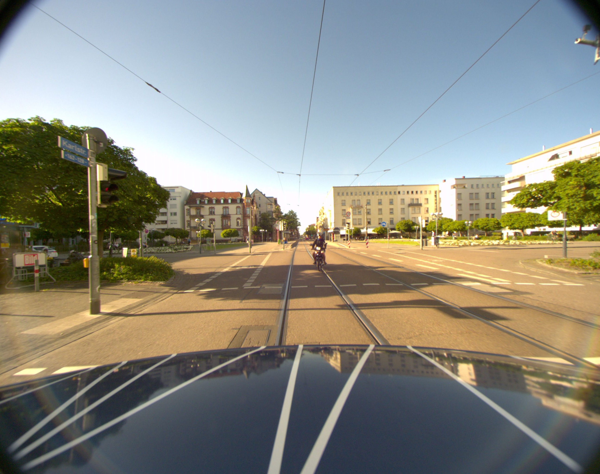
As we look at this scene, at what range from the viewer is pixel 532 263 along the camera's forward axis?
34.7 feet

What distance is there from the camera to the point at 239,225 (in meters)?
73.4

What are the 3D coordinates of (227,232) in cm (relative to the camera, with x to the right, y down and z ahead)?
(-2272, -212, 6479)

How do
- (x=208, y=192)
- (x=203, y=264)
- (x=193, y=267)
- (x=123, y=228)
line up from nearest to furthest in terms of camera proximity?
1. (x=123, y=228)
2. (x=193, y=267)
3. (x=203, y=264)
4. (x=208, y=192)

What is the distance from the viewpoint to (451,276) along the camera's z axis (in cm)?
808

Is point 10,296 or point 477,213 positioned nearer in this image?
point 10,296

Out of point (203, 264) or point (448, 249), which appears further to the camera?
point (448, 249)

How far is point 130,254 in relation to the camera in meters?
11.7

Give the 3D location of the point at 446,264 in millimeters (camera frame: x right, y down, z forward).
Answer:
(7950, 1351, 11504)

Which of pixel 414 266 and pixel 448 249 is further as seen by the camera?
pixel 448 249

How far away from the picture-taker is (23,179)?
5.98 m

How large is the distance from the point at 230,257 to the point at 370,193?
6340cm

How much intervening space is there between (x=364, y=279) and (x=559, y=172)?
1054cm

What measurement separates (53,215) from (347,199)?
7035 centimetres

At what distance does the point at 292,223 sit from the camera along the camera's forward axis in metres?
71.2

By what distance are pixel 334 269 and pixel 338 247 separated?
61.6 ft

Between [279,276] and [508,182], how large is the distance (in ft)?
229

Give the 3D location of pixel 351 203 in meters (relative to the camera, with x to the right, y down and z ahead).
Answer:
(17.45, -12.20, 72.35)

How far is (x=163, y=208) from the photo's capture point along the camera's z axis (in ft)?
36.6

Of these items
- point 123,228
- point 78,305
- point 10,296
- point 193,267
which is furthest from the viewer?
point 193,267

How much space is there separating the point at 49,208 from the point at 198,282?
21.3 feet

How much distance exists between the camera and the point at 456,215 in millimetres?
64724

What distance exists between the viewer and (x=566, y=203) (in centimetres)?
890
